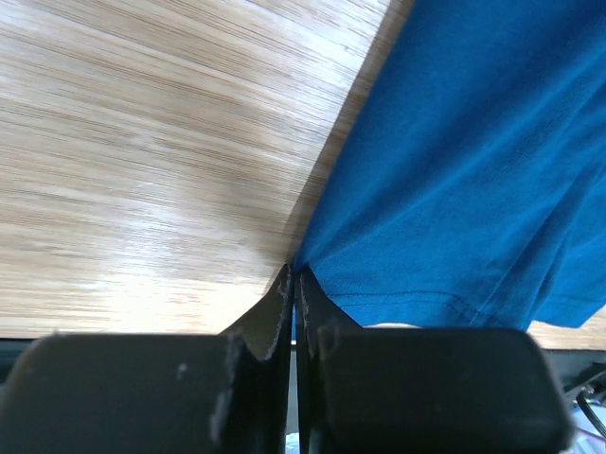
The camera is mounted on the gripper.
The distance from the camera to the spot at pixel column 35, row 124 is 9 centimeters.
The camera's distance to the spot at pixel column 471, row 292 comes out to 20 centimeters.
The spot at pixel column 404, row 302 sits 18 centimeters from the camera.
Depth-wise, of the spot at pixel column 404, row 283 and the spot at pixel column 383, row 217, the nearer is the spot at pixel column 383, row 217.
From the lens, the spot at pixel column 500, row 217 is about 16 centimeters away.
The spot at pixel column 471, row 292 and the spot at pixel column 440, row 201 sit about 8 centimeters from each other.
